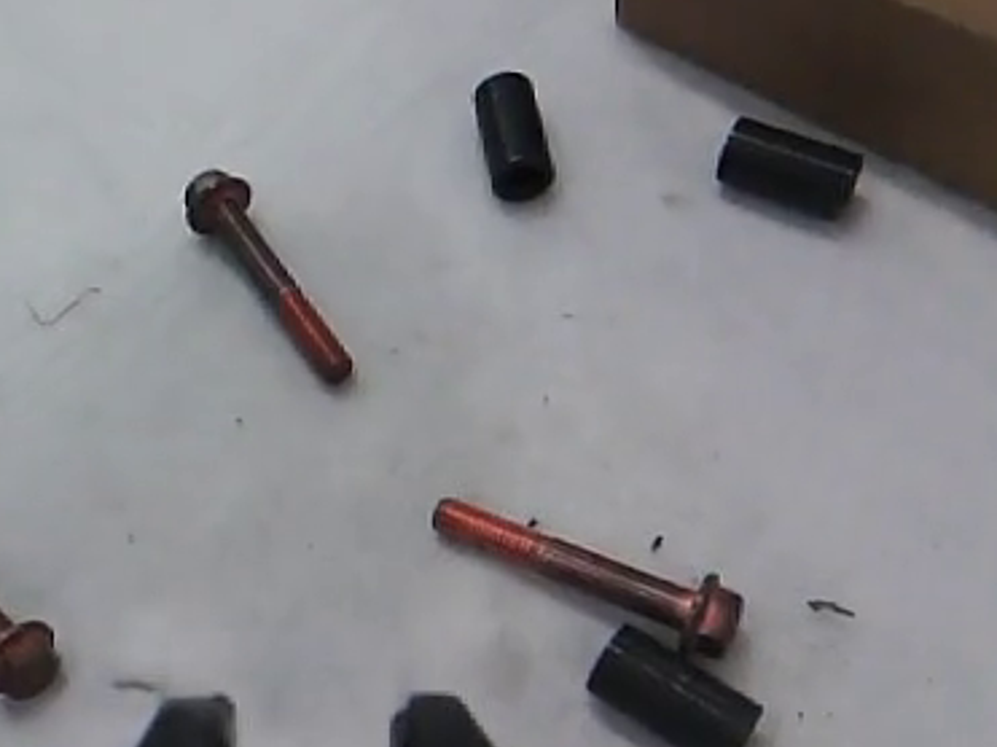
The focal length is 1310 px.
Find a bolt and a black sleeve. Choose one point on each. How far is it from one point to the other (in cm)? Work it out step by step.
Bolt: at (589, 573), depth ≈ 30.6 cm
Black sleeve: at (673, 699), depth ≈ 28.4 cm
Offset across the image ≈ 2.8 cm
Depth offset = 30.6 - 28.4 = 2.2 cm
Total distance = sqrt(offset across the image^2 + depth offset^2) = sqrt(2.8^2 + 2.2^2) = 3.6 cm
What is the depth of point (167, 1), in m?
0.43
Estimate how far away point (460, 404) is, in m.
0.34
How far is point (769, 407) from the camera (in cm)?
33.2
